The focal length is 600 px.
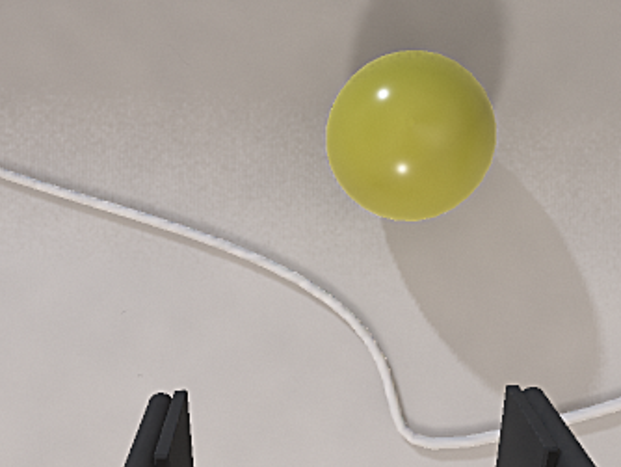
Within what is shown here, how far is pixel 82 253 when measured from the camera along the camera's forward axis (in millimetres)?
300

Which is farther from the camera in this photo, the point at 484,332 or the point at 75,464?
the point at 75,464

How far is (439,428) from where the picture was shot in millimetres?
271

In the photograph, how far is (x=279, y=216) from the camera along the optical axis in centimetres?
28.4

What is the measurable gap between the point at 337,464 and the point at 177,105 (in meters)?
0.19

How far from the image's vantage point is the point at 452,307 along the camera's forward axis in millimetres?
271

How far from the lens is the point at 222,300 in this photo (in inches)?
11.35

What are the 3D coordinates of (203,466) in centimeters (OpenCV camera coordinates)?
(-5.3, 11.4, 28.9)

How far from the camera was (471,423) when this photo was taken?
26.9 centimetres

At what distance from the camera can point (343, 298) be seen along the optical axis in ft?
0.92

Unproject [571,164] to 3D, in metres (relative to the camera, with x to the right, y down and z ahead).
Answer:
(0.114, -0.030, 0.263)

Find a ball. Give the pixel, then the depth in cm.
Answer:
[411, 134], 20.9 cm

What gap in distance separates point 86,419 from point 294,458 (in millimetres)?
109

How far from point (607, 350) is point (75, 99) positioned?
277 mm

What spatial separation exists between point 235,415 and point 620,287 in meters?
0.18

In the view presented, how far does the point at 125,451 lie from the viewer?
11.64 inches
